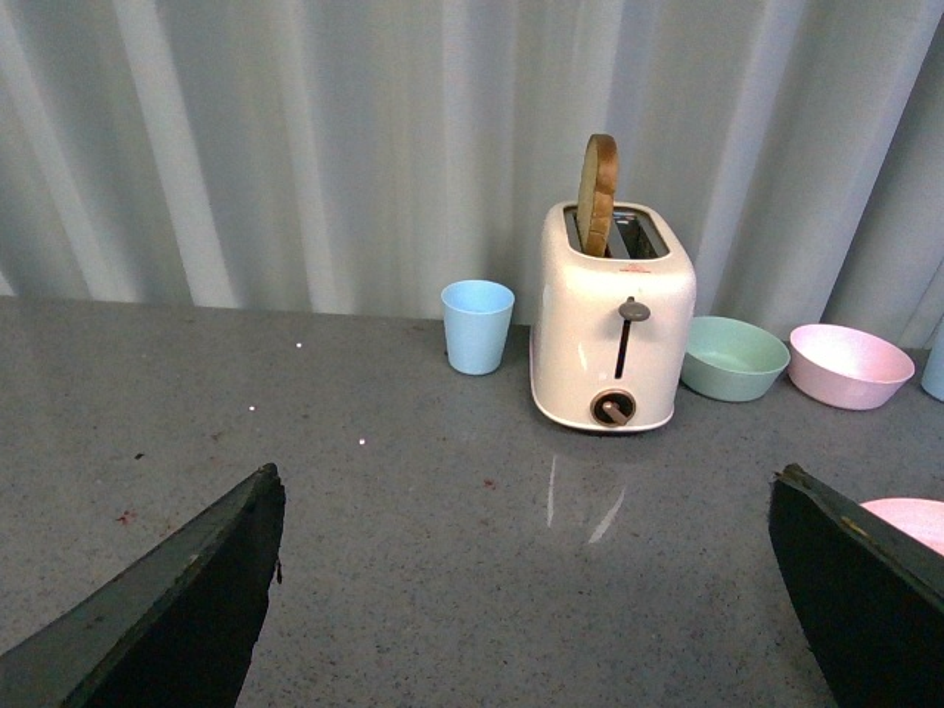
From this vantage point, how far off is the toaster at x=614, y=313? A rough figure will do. Estimated at 48 cm.
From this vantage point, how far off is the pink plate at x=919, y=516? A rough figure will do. Estimated at 44 cm.
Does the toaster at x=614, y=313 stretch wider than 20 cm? no
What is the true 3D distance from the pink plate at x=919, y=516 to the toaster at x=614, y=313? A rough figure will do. Approximately 27 cm.
